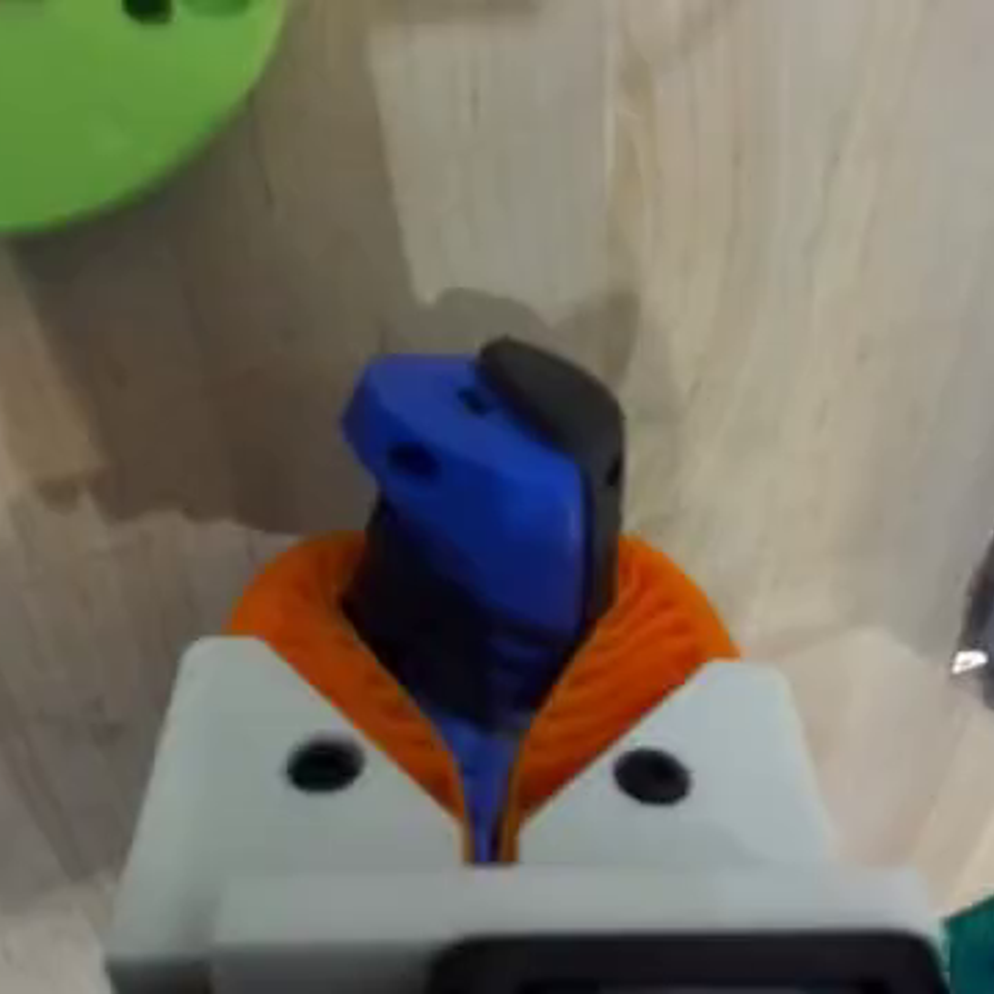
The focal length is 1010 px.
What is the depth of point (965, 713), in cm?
35.7
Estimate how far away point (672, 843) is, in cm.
12.8
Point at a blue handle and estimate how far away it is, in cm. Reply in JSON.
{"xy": [484, 525], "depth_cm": 16.1}
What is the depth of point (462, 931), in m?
0.107
